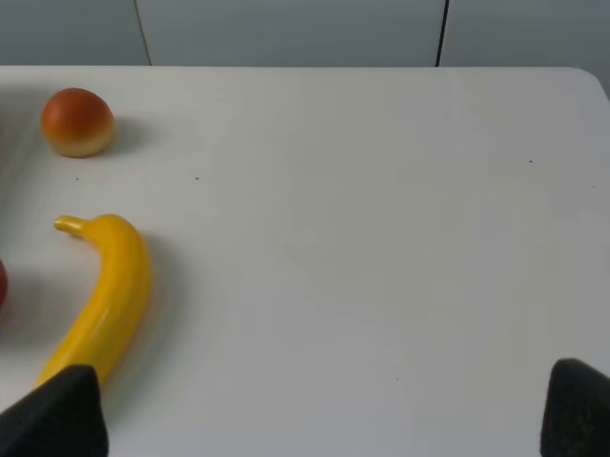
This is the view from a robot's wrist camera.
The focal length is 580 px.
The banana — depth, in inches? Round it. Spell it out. Fifteen inches.
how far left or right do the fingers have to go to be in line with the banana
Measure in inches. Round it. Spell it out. Five inches left.
